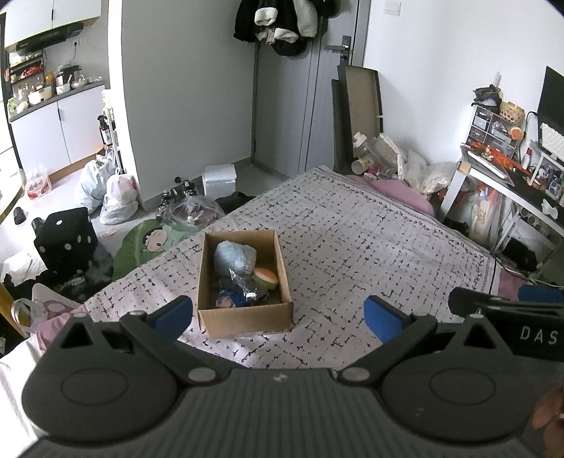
Question: how far away is the open cardboard box at (243, 317) from the camera in this shot
I need it in m. Number only.
Answer: 0.411

Question: farther from camera: the surface at (179, 87) than the soft burger toy at (266, 276)? True or false?
Answer: true

Question: What is the distance between the camera and the green cushion at (141, 243)? I need it in m. Number only.
Answer: 1.264

Question: The light blue plush at (234, 257) or the surface at (245, 149): which one is nearer the camera?
Answer: light blue plush at (234, 257)

Question: Compute the depth of the patterned bedspread at (352, 239) in camera coordinates. I need it in m. Number only.
Answer: 0.688

Question: Depth estimate for the surface at (122, 247), please. I need it in m. Number only.
Answer: 1.227

Question: How far away from the viewer does the black dotted cube at (67, 239) sit? I need it in m. Number only.
Answer: 0.933

Question: How far into the scene is the surface at (411, 192), counting from the camera? I need it in m. Number only.
Answer: 0.887

